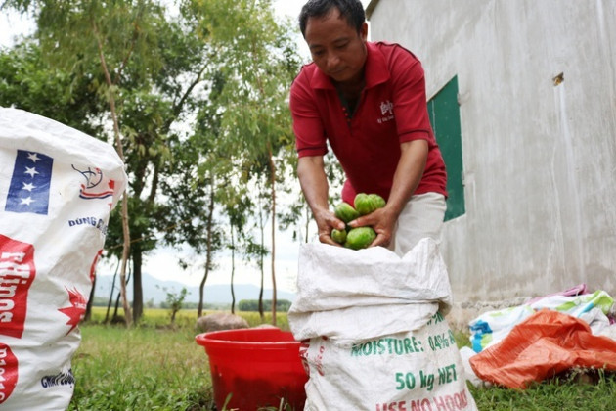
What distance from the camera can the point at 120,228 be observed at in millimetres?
10656

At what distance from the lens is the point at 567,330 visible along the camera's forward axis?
274cm

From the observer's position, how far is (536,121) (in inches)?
155

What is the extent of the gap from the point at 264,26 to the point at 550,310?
5.96 metres

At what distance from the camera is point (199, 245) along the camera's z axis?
12.6 meters

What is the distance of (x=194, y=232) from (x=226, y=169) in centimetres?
503

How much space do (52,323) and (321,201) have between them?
3.48ft

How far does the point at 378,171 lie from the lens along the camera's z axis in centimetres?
244

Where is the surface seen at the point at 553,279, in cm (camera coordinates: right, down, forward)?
(175, 53, 373)

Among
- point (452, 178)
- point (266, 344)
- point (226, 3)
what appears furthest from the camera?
point (226, 3)

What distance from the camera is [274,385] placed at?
2.18m

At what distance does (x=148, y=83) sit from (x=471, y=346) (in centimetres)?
892

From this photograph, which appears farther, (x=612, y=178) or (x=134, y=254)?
(x=134, y=254)

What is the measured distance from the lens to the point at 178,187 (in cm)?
1269

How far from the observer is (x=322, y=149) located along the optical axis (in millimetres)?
2375

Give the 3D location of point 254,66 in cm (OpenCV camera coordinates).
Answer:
(-77, -201, 755)

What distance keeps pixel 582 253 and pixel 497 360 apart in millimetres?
1080

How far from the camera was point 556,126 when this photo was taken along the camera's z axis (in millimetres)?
3660

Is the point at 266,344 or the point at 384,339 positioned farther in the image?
the point at 266,344

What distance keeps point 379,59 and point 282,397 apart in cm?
147

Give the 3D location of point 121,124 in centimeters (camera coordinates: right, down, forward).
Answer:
(-373, -162, 1052)

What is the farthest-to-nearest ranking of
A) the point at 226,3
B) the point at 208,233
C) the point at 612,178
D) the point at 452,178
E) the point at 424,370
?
the point at 208,233 > the point at 226,3 > the point at 452,178 > the point at 612,178 > the point at 424,370

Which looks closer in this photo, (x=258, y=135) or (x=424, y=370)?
(x=424, y=370)
